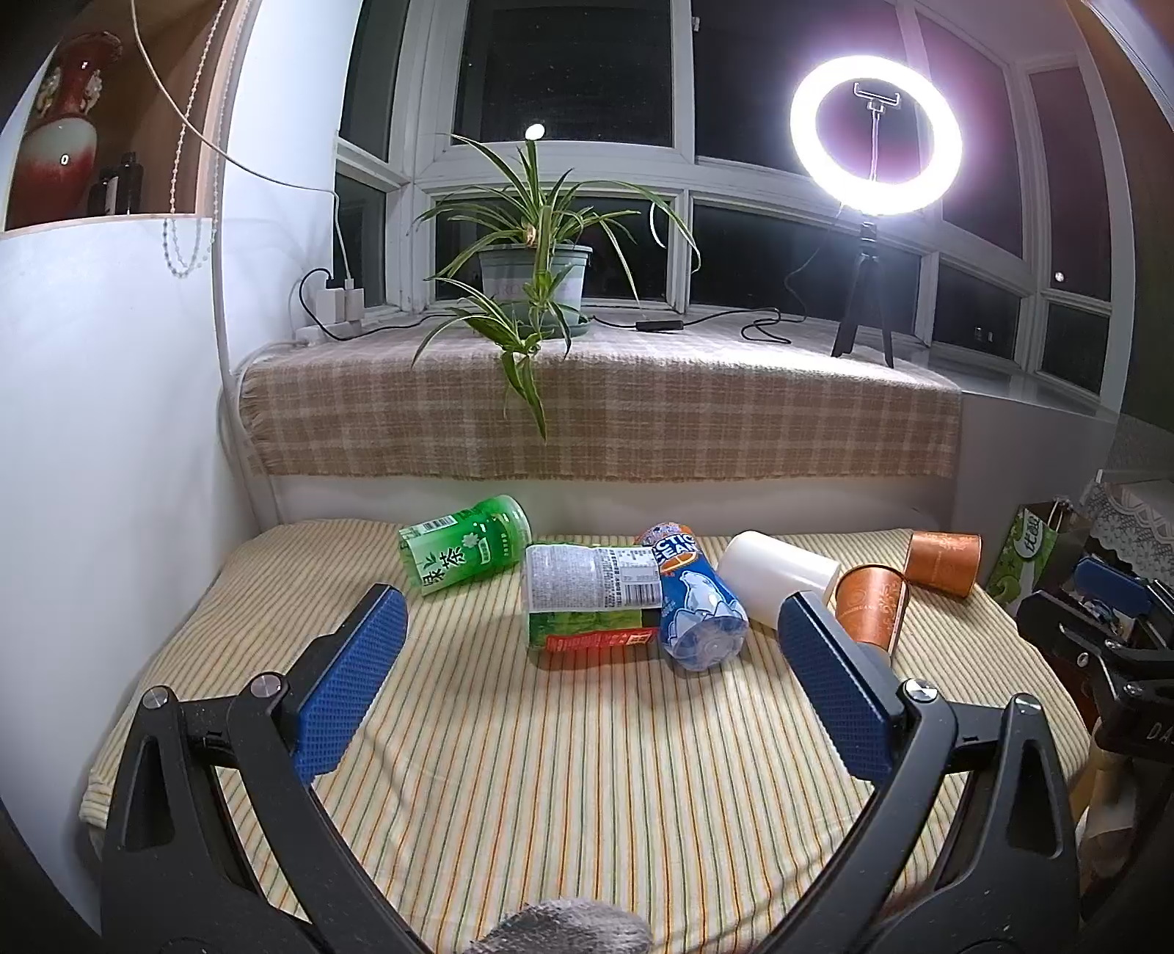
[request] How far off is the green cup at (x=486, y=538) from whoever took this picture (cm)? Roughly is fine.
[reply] 40 cm
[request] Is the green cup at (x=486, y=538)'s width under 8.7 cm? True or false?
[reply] True
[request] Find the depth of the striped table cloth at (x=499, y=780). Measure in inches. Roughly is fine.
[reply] 9 in
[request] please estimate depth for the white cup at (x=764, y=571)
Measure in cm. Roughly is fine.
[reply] 34 cm
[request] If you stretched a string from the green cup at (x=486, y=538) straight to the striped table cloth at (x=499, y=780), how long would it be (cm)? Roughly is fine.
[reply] 22 cm
